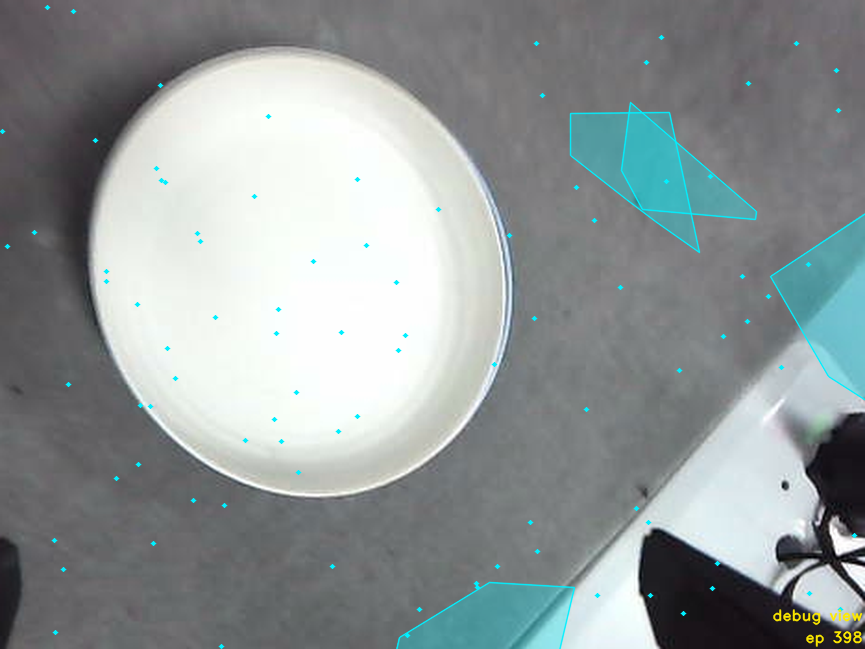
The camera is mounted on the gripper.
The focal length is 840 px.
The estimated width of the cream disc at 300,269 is 8.1 inches.
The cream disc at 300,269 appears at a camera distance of 16.0 inches.
